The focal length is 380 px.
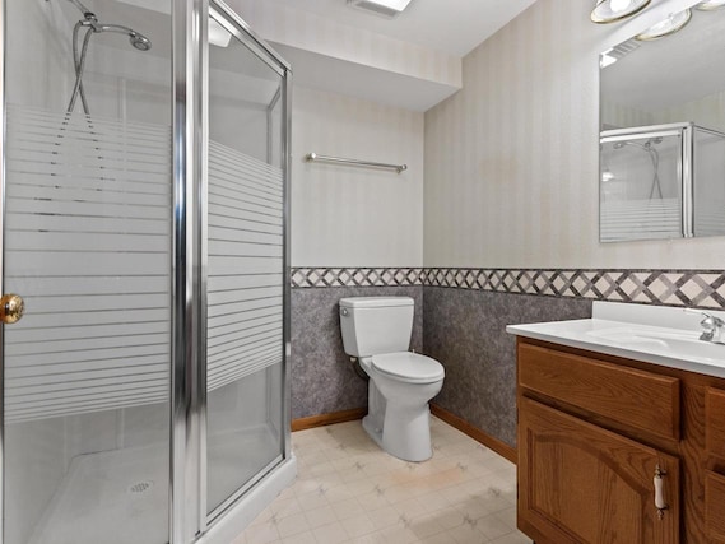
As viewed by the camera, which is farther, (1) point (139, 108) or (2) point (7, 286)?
(1) point (139, 108)

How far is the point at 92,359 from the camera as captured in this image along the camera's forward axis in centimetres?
128

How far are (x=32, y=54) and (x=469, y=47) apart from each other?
2.06 meters

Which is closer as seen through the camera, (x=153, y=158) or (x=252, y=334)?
(x=153, y=158)

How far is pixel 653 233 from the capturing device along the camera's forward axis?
1.39m

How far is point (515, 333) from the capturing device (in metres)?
1.33

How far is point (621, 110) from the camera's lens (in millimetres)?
1499

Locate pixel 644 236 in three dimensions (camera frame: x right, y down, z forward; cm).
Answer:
(107, -13, 141)

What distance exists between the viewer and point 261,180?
174 cm

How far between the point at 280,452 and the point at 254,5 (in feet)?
7.17

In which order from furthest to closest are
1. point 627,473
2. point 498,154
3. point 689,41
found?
point 498,154
point 689,41
point 627,473

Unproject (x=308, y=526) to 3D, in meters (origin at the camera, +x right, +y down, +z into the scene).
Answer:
(-0.21, 0.99, 1.51)

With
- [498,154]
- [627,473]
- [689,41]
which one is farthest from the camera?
[498,154]

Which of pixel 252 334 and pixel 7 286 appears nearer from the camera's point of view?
pixel 7 286

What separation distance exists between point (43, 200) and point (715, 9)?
7.15 feet

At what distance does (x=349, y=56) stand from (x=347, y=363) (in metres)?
1.82

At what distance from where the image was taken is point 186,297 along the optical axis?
1.32 meters

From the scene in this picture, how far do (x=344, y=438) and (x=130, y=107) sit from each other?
1.93 meters

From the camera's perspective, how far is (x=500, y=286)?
6.75 feet

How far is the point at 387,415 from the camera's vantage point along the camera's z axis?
6.91 ft

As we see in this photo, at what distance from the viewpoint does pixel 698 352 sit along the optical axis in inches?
43.1

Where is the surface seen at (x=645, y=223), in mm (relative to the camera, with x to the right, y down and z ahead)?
(1070, -182, 1411)

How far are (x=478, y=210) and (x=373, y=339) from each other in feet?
3.24
